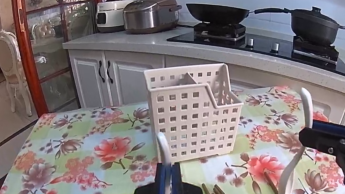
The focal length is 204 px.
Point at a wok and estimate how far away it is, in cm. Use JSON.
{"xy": [219, 13], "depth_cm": 77.2}
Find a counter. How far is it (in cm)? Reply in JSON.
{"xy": [136, 41], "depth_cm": 88.3}
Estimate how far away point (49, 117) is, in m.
0.506
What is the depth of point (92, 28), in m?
1.513
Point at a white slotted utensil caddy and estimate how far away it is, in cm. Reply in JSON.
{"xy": [192, 121], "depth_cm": 30.8}
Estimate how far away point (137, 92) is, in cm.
101.9
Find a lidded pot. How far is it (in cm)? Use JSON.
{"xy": [314, 26], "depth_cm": 58.8}
